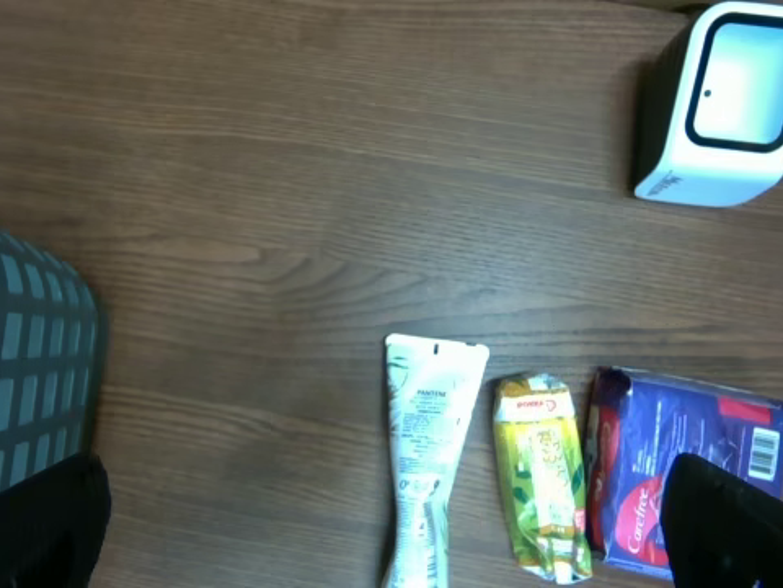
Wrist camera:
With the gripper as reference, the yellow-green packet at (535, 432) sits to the right.
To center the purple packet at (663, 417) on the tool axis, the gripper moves 190 mm to the right and 154 mm down.
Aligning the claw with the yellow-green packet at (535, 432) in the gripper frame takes 109 mm to the right and 172 mm down.
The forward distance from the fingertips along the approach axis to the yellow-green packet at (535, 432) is 216 mm.
